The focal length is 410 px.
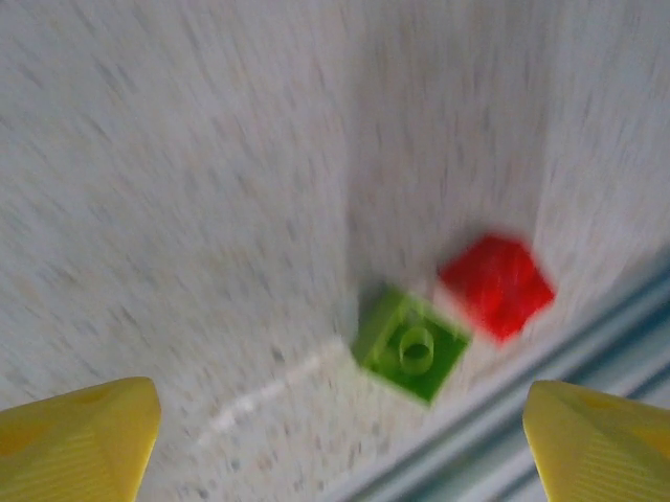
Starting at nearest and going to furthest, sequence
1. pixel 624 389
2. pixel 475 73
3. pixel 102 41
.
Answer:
pixel 102 41 → pixel 475 73 → pixel 624 389

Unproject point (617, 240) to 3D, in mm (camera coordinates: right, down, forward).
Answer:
(127, -5, 182)

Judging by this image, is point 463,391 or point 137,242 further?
point 463,391

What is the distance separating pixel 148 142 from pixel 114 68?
25mm

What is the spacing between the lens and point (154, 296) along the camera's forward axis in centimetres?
14.4

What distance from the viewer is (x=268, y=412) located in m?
0.160

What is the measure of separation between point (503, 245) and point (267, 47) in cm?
11.1

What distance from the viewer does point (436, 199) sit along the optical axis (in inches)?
6.35

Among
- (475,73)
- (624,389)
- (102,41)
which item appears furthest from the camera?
(624,389)

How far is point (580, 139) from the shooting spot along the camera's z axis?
0.171 meters

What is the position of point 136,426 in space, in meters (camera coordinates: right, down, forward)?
(-0.042, 0.037, 0.085)

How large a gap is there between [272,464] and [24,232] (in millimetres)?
124

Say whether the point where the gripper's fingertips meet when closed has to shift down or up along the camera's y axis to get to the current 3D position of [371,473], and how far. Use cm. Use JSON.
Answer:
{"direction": "down", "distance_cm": 6.1}

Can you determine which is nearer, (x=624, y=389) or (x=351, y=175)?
(x=351, y=175)

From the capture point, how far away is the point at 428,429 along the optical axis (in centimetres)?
17.6

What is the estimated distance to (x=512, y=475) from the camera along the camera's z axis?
18.8cm

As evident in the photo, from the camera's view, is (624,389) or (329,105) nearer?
(329,105)

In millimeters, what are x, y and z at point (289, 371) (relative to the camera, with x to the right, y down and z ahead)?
(-18, 47, 159)

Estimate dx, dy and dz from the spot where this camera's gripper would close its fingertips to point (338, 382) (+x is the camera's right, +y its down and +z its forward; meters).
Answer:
(0.000, 0.019, 0.071)

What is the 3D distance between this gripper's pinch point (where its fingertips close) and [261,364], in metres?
0.070

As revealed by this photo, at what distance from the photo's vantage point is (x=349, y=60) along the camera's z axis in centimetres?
14.6

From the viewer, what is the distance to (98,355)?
0.471ft

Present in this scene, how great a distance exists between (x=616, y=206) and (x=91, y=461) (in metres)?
0.207

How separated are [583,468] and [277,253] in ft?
0.360

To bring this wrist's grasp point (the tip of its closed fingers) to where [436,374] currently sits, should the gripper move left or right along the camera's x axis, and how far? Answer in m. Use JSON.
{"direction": "right", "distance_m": 0.035}

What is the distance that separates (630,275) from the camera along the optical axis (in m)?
0.186

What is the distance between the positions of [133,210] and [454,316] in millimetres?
129
